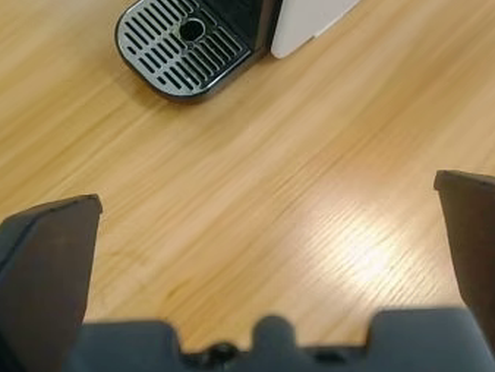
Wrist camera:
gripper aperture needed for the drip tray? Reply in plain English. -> Roughly 83 millimetres.
